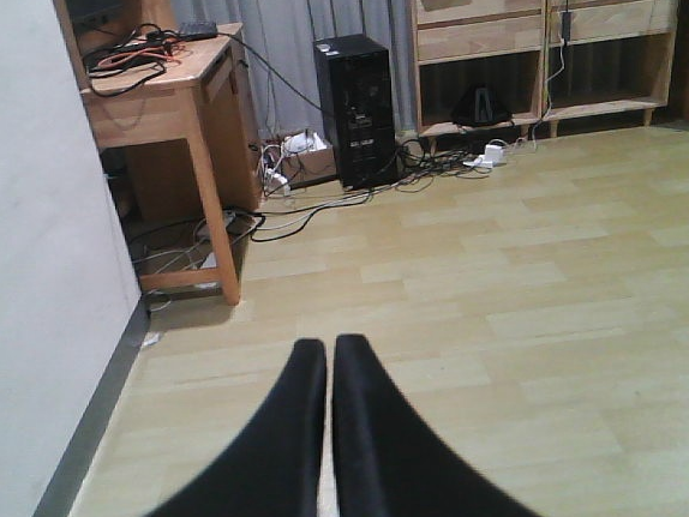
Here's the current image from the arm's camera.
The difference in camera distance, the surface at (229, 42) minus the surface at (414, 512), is 2.1 meters.
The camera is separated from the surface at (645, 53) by 3.0 meters.
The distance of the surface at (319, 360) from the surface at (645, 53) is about 3.4 meters.
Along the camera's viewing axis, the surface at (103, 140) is 1.6 meters out.
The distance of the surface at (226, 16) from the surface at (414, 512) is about 3.2 meters.
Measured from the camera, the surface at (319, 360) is 0.1 meters away.
